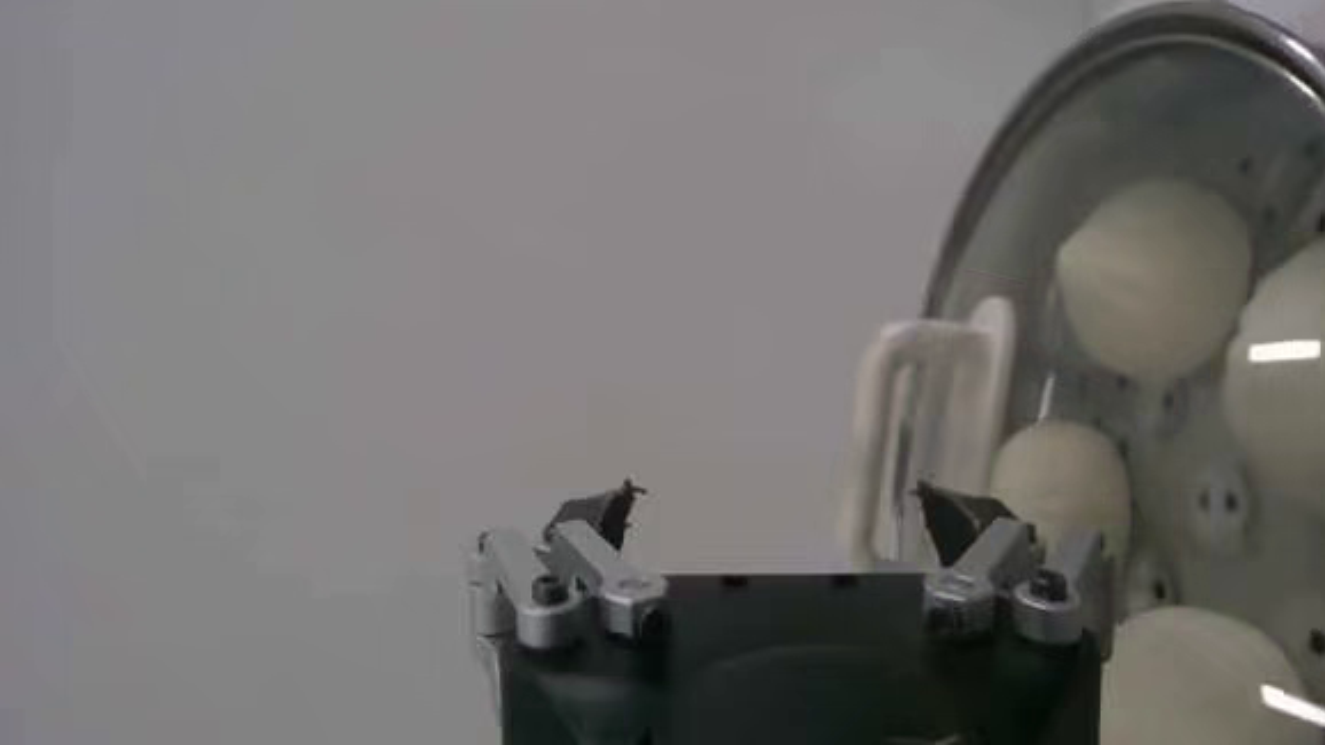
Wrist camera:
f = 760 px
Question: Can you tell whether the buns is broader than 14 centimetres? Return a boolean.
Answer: False

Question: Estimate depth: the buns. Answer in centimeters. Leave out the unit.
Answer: 26.4

